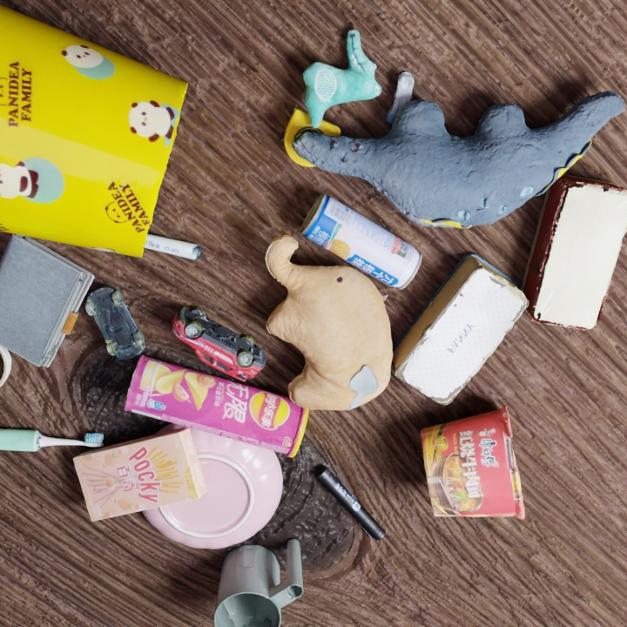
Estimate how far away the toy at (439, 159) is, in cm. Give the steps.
Endpoints: (297, 134), (609, 120)
True span ≈ 33.8 cm
Span in pixels = √((609 - 297)² + (134 - 120)²) = 312 px
Focal length ≈ 800 px
Distance from the camera = focal length · true span / span in pixels = 800 · 33.8 / 312 = 86.7 cm
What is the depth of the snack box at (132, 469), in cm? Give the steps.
Endpoints: (81, 489), (198, 460)
True span ≈ 14.8 cm
Span in pixels = √((198 - 81)² + (489 - 460)²) = 121 px
Distance from the camera = focal length · true span / span in pixels = 800 · 14.8 / 121 = 97.9 cm
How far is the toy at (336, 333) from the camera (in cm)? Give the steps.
Endpoints: (295, 239), (296, 404)
True span ≈ 19.1 cm
Span in pixels = √((296 - 295)² + (404 - 239)²) = 165 px
Distance from the camera = focal length · true span / span in pixels = 800 · 19.1 / 165 = 92.6 cm
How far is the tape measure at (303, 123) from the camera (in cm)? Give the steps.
Endpoints: (293, 111), (341, 134)
True span ≈ 5.9 cm
Span in pixels = √((341 - 293)² + (134 - 111)²) = 53 px
Distance from the camera = focal length · true span / span in pixels = 800 · 5.9 / 53 = 89.1 cm
